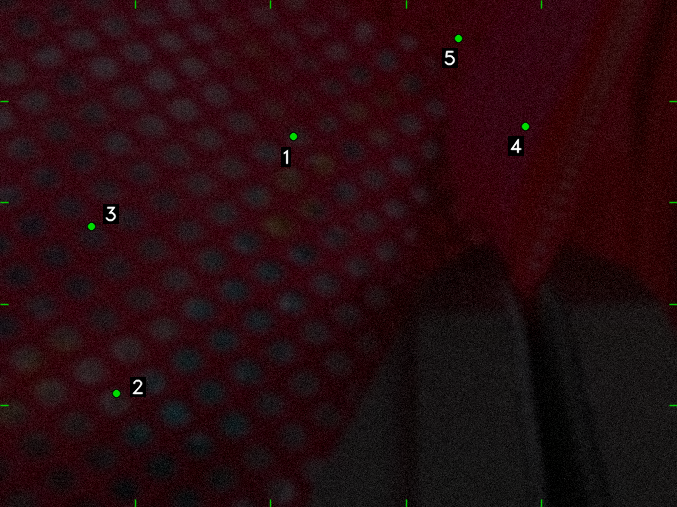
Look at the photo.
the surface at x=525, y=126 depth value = 9.1 centimeters
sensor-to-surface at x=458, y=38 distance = 11.3 centimeters
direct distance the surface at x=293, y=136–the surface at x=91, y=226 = 2.3 centimeters
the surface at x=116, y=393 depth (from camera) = 9.2 centimeters
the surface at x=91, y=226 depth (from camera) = 9.9 centimeters
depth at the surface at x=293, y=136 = 10.7 centimeters
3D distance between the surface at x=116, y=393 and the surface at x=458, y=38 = 5.5 centimeters
